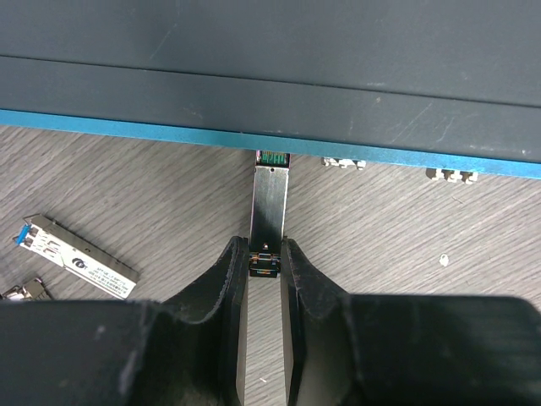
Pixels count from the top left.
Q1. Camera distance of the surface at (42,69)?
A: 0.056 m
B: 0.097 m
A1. B

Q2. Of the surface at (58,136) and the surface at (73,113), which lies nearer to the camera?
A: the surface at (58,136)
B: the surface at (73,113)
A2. B

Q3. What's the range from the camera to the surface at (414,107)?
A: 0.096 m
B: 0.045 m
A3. A

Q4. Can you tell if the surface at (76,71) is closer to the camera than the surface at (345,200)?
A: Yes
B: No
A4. A

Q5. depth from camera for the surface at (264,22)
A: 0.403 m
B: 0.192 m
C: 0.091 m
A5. C

